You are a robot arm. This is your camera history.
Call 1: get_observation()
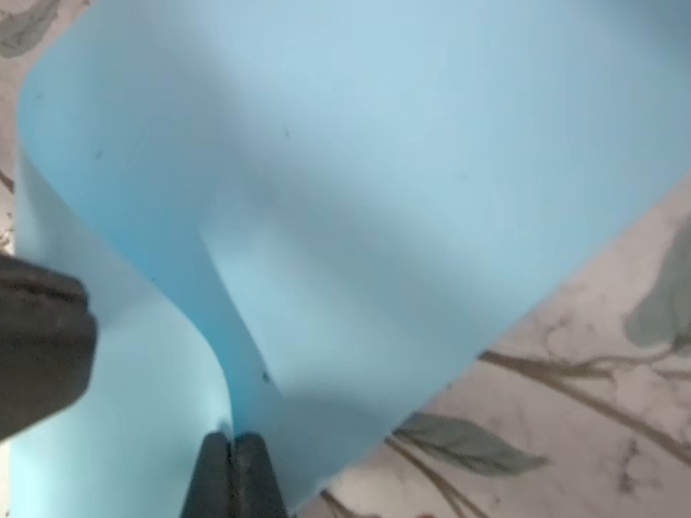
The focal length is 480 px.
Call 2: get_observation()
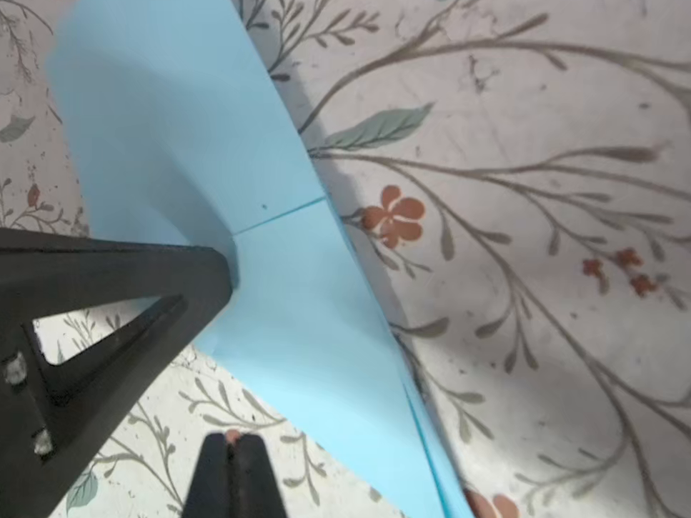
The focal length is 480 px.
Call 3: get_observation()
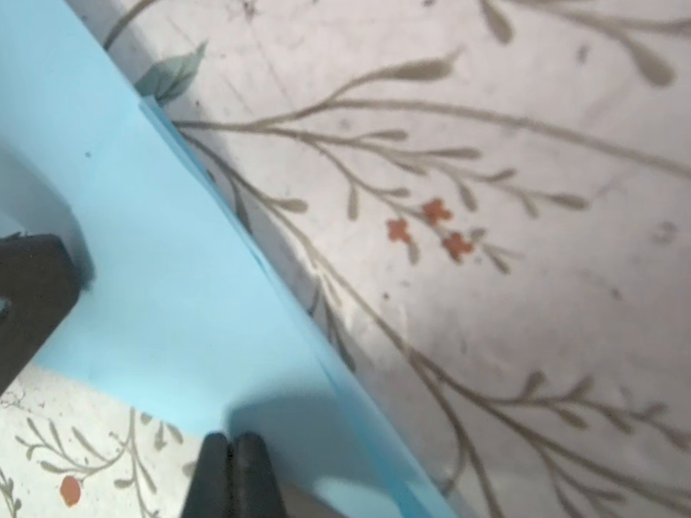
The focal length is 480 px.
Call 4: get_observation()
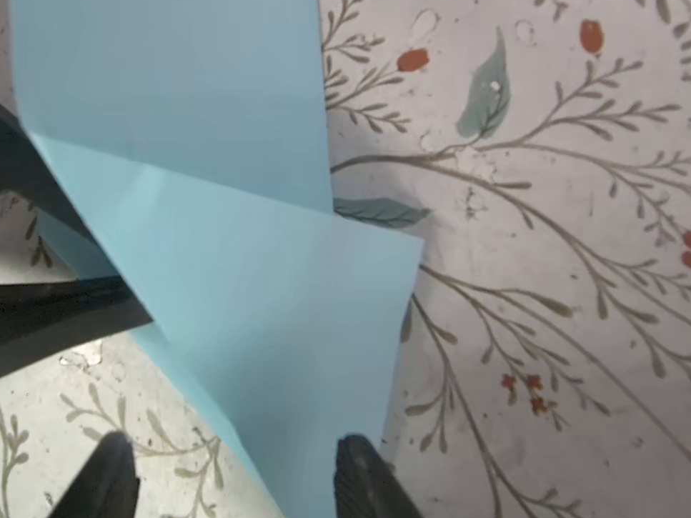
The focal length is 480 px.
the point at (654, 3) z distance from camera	151 mm
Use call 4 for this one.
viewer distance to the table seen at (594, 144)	150 mm
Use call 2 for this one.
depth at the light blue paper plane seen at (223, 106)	141 mm
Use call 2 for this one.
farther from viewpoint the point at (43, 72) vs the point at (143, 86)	the point at (43, 72)
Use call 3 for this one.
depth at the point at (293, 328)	89 mm
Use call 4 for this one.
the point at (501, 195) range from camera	149 mm
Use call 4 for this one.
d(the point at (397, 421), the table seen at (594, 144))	91 mm
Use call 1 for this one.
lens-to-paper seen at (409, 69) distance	85 mm
